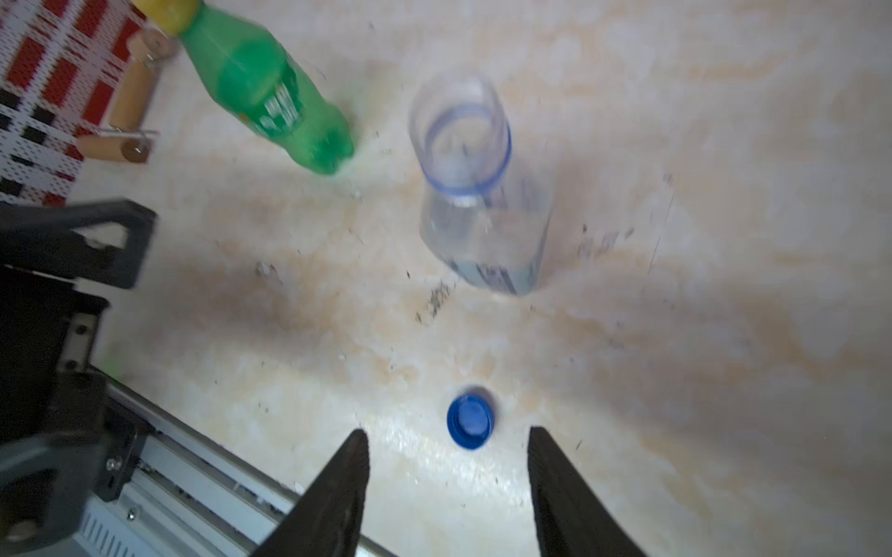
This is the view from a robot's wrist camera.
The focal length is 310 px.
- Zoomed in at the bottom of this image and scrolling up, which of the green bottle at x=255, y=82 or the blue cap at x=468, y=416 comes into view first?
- The blue cap
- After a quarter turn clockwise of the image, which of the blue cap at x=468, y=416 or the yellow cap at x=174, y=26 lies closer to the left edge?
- The blue cap
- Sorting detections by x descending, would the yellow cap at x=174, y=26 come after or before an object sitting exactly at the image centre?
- After
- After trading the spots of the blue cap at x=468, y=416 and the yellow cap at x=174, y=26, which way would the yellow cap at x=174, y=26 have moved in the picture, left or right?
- Right
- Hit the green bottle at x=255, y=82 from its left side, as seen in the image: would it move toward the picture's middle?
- Yes
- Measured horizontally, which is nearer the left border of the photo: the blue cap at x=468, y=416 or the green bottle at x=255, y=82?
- The green bottle
